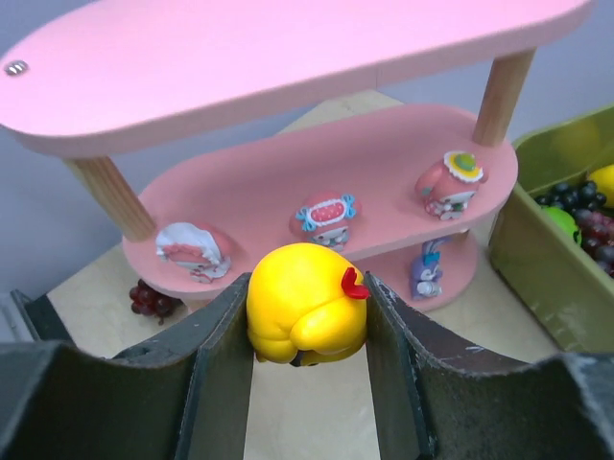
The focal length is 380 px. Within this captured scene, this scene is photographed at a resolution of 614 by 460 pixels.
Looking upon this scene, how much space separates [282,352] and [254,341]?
1.2cm

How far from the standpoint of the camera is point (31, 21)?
0.42 m

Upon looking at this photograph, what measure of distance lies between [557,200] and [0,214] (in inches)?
29.04

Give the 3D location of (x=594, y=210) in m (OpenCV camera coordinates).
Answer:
(0.357, -0.033, 0.476)

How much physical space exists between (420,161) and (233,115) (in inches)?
9.26

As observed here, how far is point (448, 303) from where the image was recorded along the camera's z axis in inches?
18.89

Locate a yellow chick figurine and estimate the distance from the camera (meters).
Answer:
(305,305), 0.096 meters

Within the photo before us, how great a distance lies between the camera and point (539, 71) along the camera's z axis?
54.8 centimetres

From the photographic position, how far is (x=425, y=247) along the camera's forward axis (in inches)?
16.66

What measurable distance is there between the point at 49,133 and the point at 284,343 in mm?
175

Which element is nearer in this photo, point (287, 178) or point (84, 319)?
point (287, 178)

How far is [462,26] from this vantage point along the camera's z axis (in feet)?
0.66

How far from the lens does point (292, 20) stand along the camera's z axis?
0.23 metres

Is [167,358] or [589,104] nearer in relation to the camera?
[167,358]

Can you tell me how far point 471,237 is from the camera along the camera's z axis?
20.23 inches

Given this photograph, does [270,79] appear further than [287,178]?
No

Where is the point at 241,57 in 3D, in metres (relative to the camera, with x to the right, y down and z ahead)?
(-0.041, -0.100, 0.209)

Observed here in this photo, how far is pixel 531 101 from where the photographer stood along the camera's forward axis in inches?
22.99
